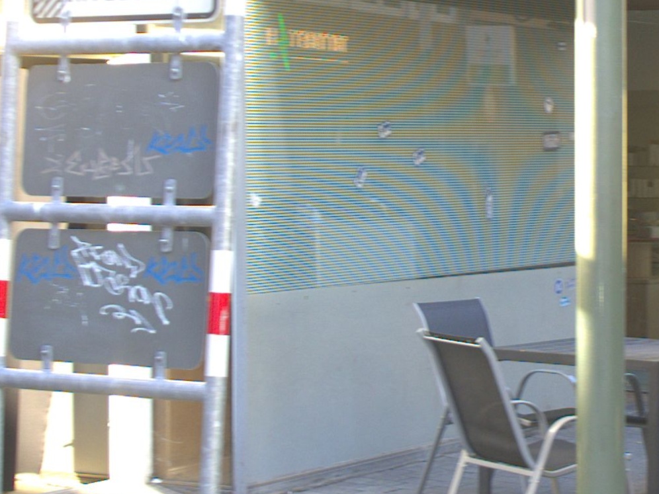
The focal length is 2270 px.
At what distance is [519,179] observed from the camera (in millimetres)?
12091

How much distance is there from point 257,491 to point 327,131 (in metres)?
1.70

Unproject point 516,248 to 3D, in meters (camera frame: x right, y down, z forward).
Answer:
(1.00, 0.01, 12.13)

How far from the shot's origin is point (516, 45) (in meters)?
12.0

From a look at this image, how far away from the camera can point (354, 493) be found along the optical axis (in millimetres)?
10593

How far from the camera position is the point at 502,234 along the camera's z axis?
12.0m

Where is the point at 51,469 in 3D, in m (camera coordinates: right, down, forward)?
(-1.28, 1.02, 10.49)

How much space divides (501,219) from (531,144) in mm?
515

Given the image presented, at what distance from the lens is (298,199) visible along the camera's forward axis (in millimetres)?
10327

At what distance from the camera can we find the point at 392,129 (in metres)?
11.0

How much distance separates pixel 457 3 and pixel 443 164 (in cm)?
83

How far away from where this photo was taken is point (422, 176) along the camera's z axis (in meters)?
11.3

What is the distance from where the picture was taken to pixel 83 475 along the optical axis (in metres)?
10.6

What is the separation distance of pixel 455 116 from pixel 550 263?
1389 millimetres

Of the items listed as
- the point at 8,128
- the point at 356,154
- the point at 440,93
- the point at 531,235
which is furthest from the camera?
the point at 531,235

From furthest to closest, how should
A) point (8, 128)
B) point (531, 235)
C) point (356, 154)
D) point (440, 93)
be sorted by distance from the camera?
point (531, 235)
point (440, 93)
point (356, 154)
point (8, 128)

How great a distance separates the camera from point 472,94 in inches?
457

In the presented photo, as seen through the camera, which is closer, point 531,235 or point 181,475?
point 181,475

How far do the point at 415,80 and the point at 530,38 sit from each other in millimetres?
1232

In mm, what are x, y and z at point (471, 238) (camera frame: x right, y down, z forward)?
(733, -43, 11713)

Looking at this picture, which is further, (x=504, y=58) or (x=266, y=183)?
(x=504, y=58)

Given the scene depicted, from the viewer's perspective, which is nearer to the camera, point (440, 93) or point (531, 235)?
point (440, 93)

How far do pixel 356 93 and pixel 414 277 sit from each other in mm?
1029
